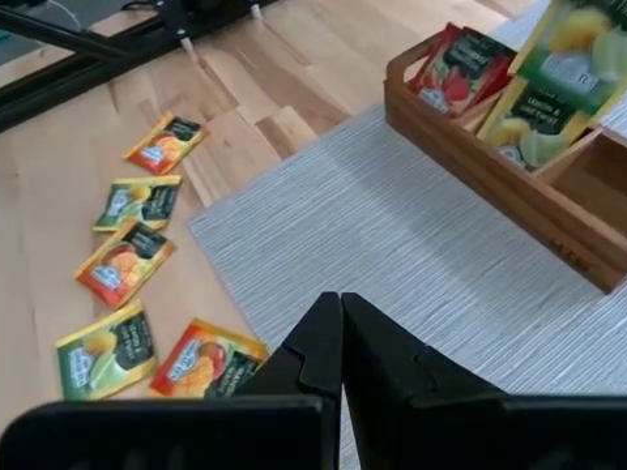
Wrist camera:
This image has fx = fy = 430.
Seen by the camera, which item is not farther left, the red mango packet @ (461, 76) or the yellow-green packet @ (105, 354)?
the red mango packet
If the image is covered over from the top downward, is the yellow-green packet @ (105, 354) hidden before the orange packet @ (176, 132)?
no
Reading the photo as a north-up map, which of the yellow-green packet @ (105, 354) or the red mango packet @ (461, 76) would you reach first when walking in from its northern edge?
the red mango packet
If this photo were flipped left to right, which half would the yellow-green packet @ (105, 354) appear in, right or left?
right
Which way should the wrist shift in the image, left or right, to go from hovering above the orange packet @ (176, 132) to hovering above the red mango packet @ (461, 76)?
right
